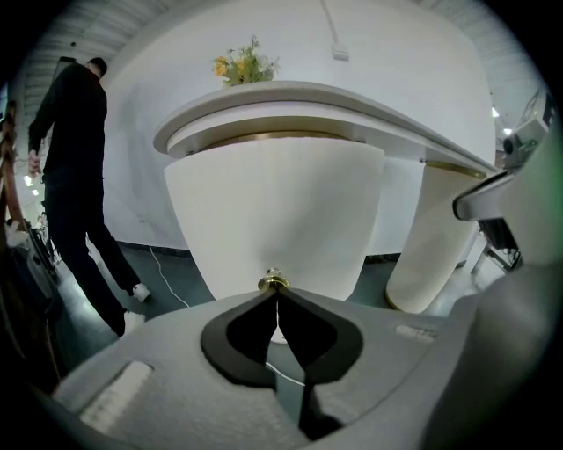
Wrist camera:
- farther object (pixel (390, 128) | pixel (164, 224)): pixel (164, 224)
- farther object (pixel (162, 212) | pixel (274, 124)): pixel (162, 212)
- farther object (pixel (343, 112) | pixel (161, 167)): pixel (161, 167)
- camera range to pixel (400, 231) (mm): 734
